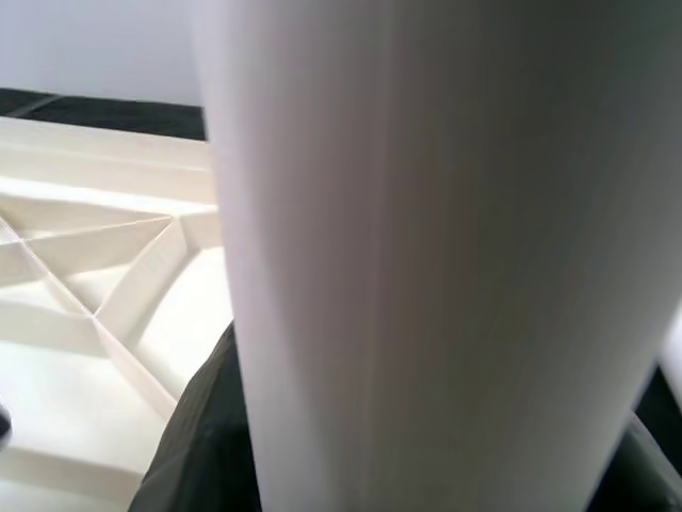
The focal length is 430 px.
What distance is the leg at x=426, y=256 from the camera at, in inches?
1.9 inches
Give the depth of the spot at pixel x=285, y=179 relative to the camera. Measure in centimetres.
5.2 centimetres
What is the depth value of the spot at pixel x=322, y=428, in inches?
2.4 inches
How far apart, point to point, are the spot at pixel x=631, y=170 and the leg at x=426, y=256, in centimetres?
2.4 centimetres
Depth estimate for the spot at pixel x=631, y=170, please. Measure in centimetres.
4.7 centimetres
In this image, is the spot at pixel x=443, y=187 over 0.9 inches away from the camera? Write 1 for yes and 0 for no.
1
